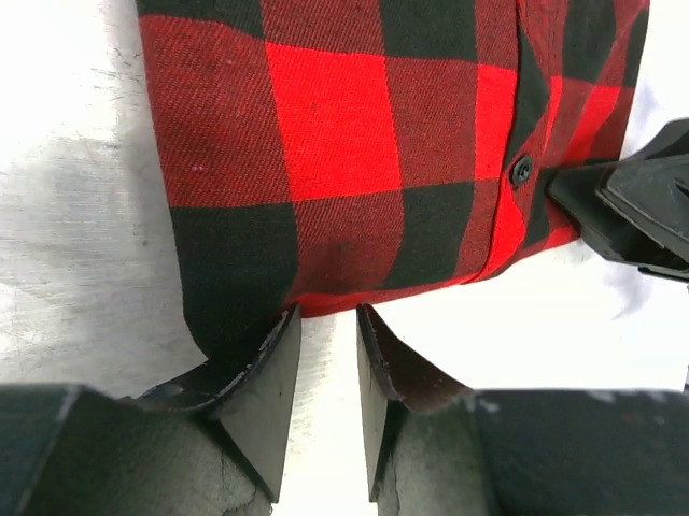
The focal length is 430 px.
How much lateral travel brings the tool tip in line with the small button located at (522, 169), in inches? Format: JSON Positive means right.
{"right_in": 3.1}
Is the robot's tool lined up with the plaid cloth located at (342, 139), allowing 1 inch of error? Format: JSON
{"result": false}
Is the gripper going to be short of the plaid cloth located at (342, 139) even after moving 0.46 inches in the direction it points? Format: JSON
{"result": true}
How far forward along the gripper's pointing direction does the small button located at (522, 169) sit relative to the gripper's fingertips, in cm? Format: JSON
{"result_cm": 6.2}
